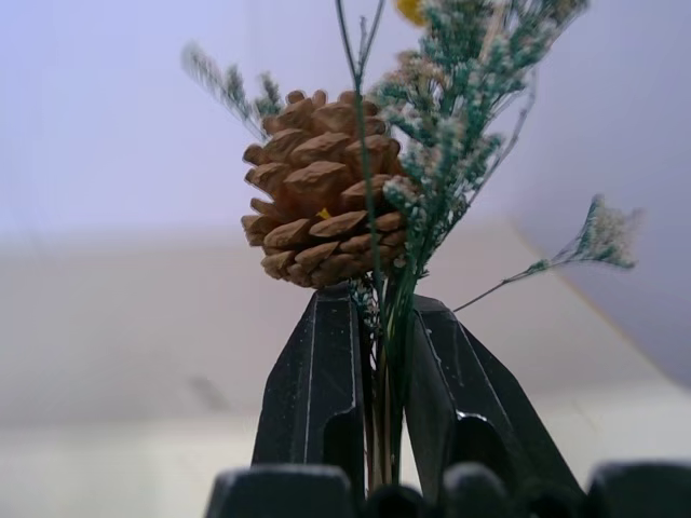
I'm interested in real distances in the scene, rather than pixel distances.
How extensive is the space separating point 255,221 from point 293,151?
1.8 cm

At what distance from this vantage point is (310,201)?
0.287 ft

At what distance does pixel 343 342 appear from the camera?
71 mm

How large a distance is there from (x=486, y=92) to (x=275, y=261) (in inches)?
2.06

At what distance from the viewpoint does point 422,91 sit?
0.267ft

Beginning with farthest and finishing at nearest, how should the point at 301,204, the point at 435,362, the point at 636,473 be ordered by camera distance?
the point at 301,204 → the point at 435,362 → the point at 636,473

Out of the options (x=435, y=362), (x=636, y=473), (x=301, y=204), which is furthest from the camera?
(x=301, y=204)

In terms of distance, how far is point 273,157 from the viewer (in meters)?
0.09

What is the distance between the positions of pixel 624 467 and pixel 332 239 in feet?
0.19

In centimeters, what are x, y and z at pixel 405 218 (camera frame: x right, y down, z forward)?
(1.2, -0.8, 8.3)

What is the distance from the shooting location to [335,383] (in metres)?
0.06

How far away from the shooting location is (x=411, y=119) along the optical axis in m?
0.08

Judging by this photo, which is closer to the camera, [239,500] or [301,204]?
[239,500]

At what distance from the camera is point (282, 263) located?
89 millimetres

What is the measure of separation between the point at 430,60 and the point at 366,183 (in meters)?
0.03

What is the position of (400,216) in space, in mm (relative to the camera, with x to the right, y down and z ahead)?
(11, -8, 83)

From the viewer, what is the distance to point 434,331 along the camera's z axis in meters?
0.07

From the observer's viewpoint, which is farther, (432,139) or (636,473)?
(432,139)

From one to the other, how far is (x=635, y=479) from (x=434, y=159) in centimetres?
5.6

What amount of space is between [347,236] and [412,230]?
0.01m

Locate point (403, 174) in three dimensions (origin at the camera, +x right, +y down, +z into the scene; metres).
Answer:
(0.012, -0.017, 0.084)

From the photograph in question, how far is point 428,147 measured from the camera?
0.258 ft

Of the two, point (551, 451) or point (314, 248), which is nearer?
point (551, 451)
